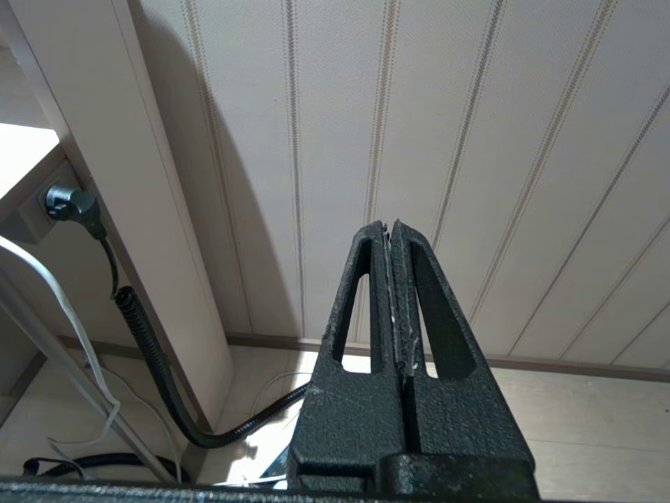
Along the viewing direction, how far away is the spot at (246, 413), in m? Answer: Around 1.021 m.
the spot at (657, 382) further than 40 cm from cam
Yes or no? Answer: Yes.
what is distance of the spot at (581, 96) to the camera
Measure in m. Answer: Around 0.560 m.
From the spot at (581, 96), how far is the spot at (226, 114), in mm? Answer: Around 486 mm.
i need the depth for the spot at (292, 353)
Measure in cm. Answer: Around 112.9 cm.
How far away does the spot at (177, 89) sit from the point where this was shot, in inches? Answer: Around 25.2 in.
